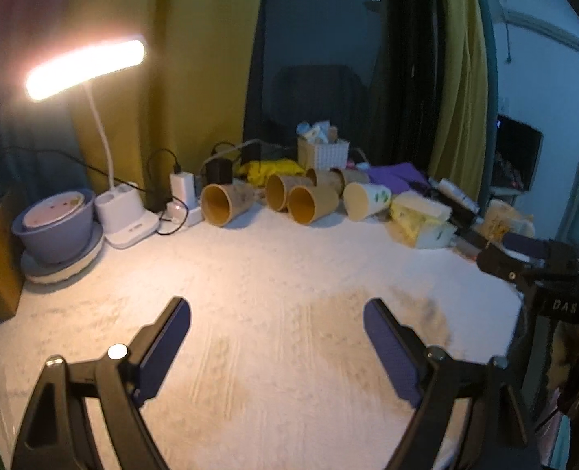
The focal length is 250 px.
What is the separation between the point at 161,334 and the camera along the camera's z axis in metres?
0.079

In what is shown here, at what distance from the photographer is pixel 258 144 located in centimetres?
58.1

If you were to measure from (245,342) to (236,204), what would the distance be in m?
0.243

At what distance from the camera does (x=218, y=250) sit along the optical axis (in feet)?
1.207

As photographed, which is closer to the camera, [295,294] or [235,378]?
[235,378]

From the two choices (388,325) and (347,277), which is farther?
(347,277)

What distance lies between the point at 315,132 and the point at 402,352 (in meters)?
0.532

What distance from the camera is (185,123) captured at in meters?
0.406

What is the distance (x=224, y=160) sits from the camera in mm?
463

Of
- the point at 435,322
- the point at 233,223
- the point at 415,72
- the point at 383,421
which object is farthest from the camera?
the point at 415,72

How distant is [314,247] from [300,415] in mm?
258

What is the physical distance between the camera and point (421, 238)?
0.386 metres

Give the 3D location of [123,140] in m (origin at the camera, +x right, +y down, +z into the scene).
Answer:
(-0.278, -0.162, 0.331)

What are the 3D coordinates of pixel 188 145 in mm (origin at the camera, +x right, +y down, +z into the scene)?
(-195, -174, 433)

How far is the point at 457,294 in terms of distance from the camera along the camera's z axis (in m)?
0.303

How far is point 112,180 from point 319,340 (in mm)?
413

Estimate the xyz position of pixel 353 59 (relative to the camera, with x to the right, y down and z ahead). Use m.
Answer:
(0.246, -0.647, 0.733)

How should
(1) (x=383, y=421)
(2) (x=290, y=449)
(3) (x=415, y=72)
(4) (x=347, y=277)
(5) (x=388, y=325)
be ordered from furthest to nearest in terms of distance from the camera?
(3) (x=415, y=72) > (4) (x=347, y=277) > (1) (x=383, y=421) > (2) (x=290, y=449) > (5) (x=388, y=325)

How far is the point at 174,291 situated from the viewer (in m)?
0.283

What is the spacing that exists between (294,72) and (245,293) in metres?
0.591

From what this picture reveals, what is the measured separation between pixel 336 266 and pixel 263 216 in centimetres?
18.1

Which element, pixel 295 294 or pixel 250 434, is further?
pixel 295 294

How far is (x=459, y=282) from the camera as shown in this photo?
1.061 feet
